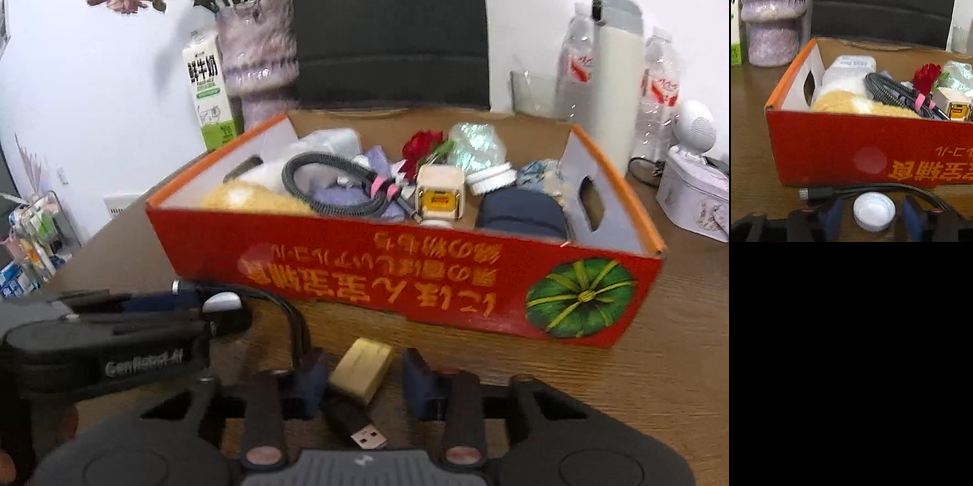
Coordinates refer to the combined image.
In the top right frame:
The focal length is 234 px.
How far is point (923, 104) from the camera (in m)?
0.270
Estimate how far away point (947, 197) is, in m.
0.186
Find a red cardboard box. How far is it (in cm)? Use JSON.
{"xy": [926, 153], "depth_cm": 16.4}
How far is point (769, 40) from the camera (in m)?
0.371
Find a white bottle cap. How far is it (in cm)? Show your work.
Position in the image: (874, 212)
Edges: (853, 212), (895, 212)
Apparent size = 895 - 853 = 42 px
True size ≈ 3.0 cm
Depth = focal length × true size / apparent size = 234 × 3.0 / 42 = 16.7 cm
